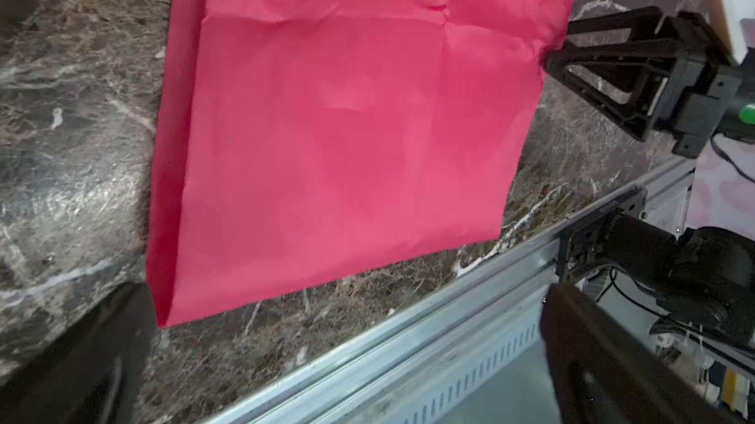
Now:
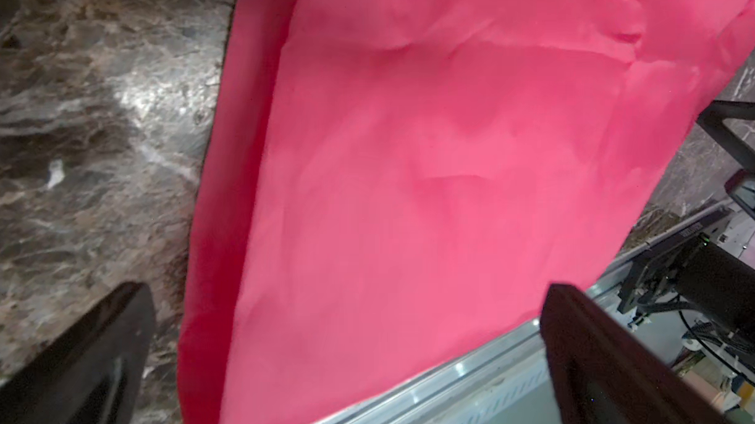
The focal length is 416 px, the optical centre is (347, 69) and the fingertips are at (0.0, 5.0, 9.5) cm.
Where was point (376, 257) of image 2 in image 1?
[286, 175]
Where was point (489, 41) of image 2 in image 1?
[341, 15]
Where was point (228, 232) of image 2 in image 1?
[176, 166]
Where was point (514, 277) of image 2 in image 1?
[399, 190]
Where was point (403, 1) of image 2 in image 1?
out of view
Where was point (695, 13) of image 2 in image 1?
out of view
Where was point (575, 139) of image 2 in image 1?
[419, 80]
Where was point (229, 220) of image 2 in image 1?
[176, 157]
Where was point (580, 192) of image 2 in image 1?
[434, 122]
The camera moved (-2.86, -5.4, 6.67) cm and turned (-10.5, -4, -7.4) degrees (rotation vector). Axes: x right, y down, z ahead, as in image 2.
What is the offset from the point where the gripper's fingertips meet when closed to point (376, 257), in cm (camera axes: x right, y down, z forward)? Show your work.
In image 1: (286, 175)
Lens distortion: small
With the camera's turn undone = (286, 175) rotated by (10.5, 4, 7.4) degrees = (309, 90)
Parallax in y = 90 - 257 = -167 px
Pixels from centre = 90 - 69 = 21 px
Depth = (focal length * move down - pixels from centre * move ahead) / parallax = (416 * (-5.4) - 21 * 6.67) / (-167) = (-2246.4 - 140.07) / (-167) = -2386.47 / (-167) = 14.3 cm
Right of the camera ~ 1.0 cm
Down from the camera ~ 6.1 cm
Offset = (right, down, depth) - fingertips = (1.0, 6.1, 14.3) - (0.0, 5.0, 9.5) = (1.0, 1.1, 4.8) cm
Between the fingers? no
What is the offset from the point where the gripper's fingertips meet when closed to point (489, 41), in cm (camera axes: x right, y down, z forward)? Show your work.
In image 1: (341, 15)
Lens distortion: small
With the camera's turn undone = (341, 15) rotated by (10.5, 4, 7.4) degrees = (383, -64)
Parallax in x = 383 - 489 = -106 px
Pixels from centre = 383 - 347 = 36 px
Depth = (focal length * move right - pixels from centre * move ahead) / parallax = (416 * (-2.86) - 36 * 6.67) / (-106) = (-1189.76 - 240.12) / (-106) = -1429.88 / (-106) = 13.5 cm
Right of the camera = (x - centre x) * depth / focal length = (489 - 347) * 13.5 / 416 = 4.6 cm
Down from the camera = (y - centre y) * depth / focal length = (41 - 69) * 13.5 / 416 = -0.9 cm
Offset = (right, down, depth) - fingertips = (4.6, -0.9, 13.5) - (0.0, 5.0, 9.5) = (4.6, -5.9, 4.0) cm
Between the fingers? no
